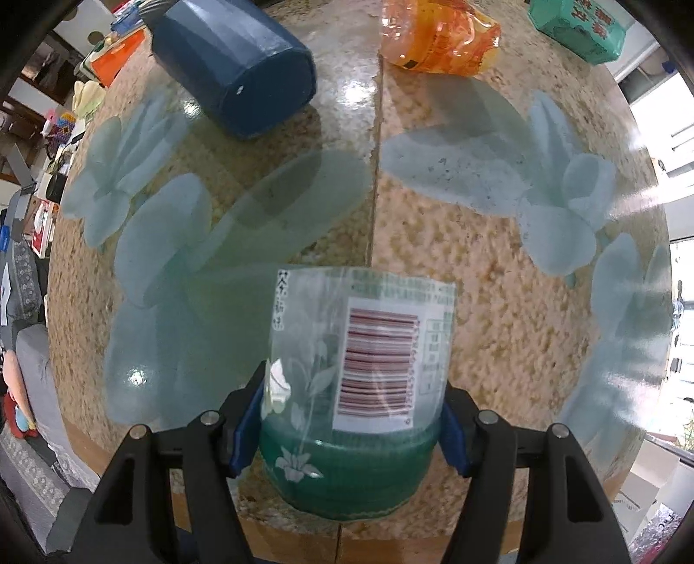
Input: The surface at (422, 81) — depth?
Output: 12.3 centimetres.
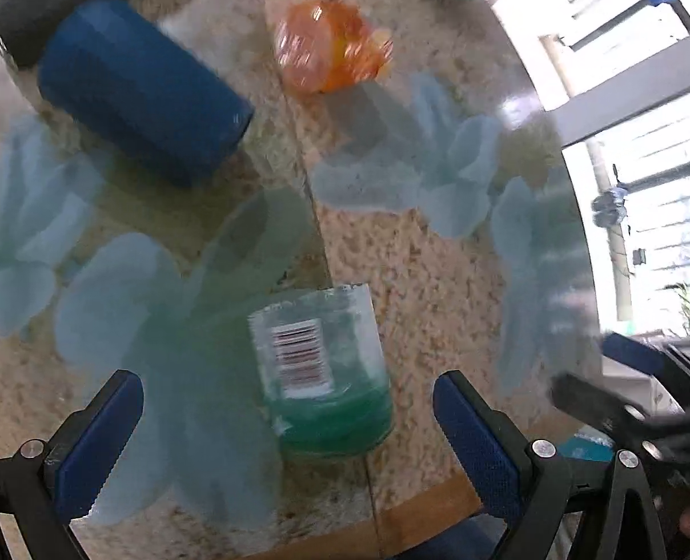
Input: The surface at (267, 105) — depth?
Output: 21.0 centimetres.
